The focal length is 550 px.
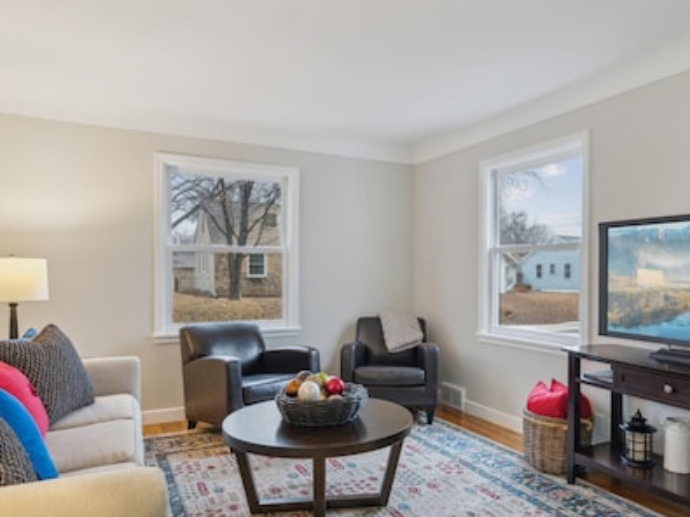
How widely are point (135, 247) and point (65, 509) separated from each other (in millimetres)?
3387

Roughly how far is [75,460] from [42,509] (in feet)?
3.49

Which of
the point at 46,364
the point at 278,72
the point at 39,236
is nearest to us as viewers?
the point at 46,364

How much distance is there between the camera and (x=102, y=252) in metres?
4.43

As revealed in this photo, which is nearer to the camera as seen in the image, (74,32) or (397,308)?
(74,32)

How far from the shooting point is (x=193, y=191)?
4.78 meters

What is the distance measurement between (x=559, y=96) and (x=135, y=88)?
2.86 meters

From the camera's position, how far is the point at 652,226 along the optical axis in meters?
2.78

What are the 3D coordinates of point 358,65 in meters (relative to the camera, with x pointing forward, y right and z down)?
(3.38, 0.10, -1.16)

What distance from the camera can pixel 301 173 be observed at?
5.01m

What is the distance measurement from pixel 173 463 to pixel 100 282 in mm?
1610

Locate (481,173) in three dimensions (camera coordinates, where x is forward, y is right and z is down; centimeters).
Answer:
(443, 113, -69)

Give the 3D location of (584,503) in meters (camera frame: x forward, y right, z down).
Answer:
(2.65, 1.23, 1.26)

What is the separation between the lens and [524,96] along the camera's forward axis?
375 centimetres

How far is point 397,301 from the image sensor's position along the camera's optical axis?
17.5 ft

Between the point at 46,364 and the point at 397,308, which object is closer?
the point at 46,364

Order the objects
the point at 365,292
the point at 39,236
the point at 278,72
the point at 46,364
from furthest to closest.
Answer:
the point at 365,292, the point at 39,236, the point at 278,72, the point at 46,364

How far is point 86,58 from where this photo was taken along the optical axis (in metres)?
3.49

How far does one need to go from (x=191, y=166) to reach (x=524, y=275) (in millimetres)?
2810

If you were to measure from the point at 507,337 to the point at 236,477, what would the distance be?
217 cm

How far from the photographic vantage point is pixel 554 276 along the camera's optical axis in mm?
3835

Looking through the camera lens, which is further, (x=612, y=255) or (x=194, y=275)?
(x=194, y=275)

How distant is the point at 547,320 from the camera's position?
389 centimetres
